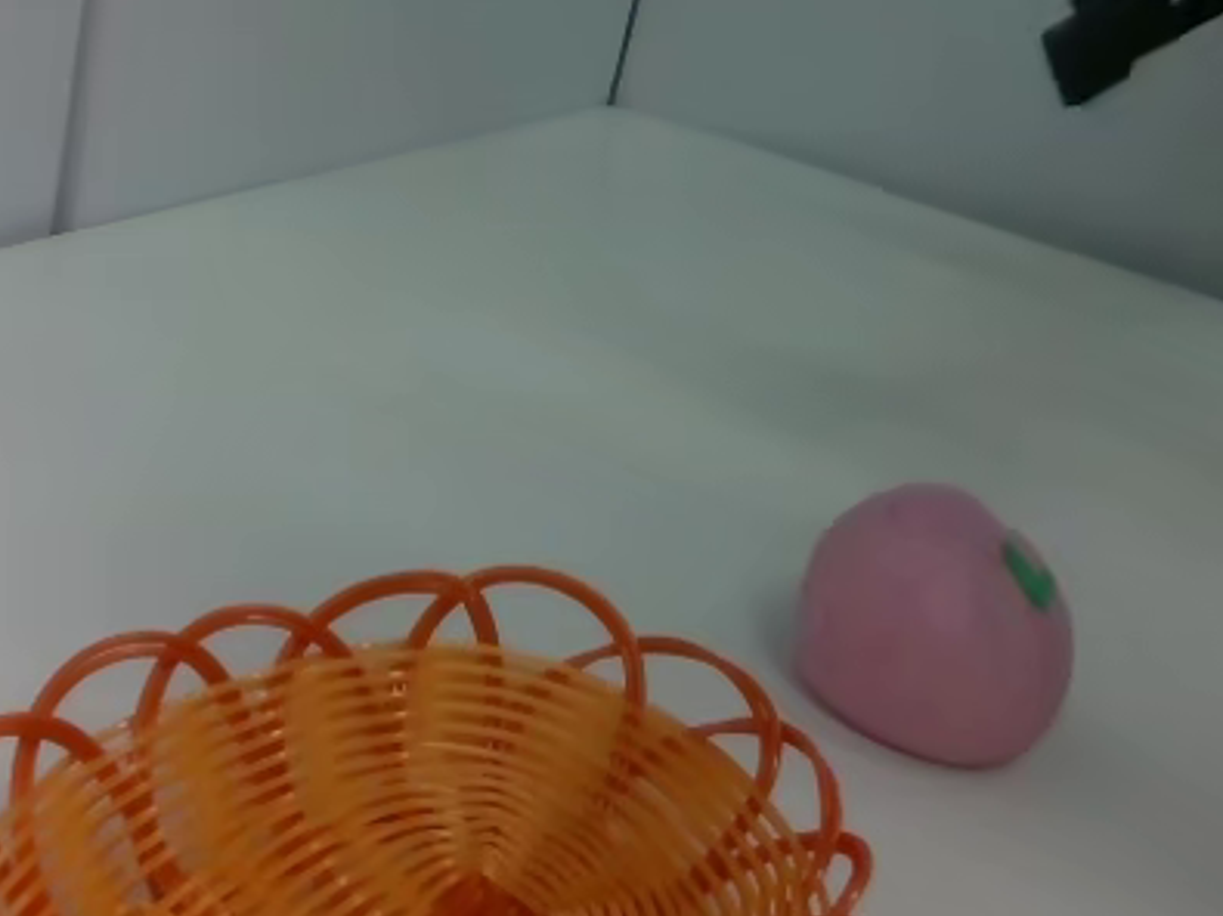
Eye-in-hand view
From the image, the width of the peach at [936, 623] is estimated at 6 centimetres.
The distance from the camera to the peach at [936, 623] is 41 centimetres.
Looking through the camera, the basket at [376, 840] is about 34 centimetres away.
